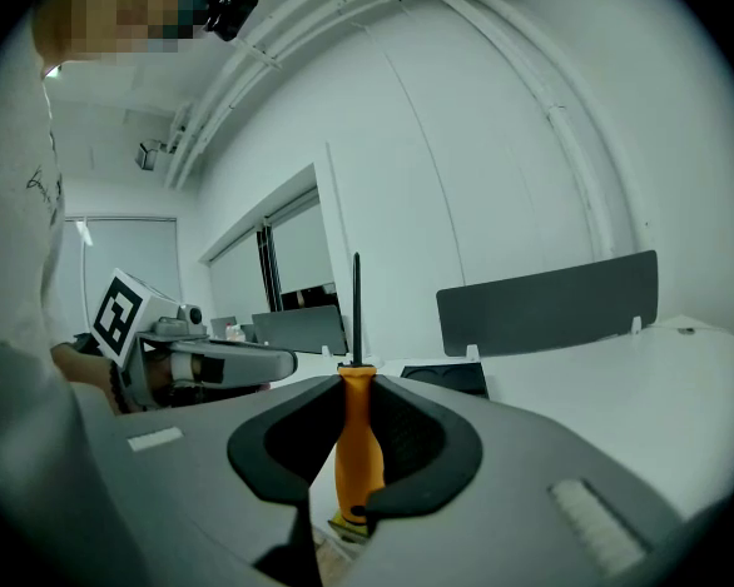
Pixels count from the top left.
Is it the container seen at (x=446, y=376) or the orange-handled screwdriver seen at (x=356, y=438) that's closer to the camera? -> orange-handled screwdriver
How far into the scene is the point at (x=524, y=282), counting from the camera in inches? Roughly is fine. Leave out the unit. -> 18
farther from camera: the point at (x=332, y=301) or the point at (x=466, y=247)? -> point at (x=332, y=301)
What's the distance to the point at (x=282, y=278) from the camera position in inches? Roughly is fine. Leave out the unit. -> 55
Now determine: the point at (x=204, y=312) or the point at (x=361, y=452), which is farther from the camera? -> point at (x=204, y=312)
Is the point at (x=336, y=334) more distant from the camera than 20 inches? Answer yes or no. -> yes
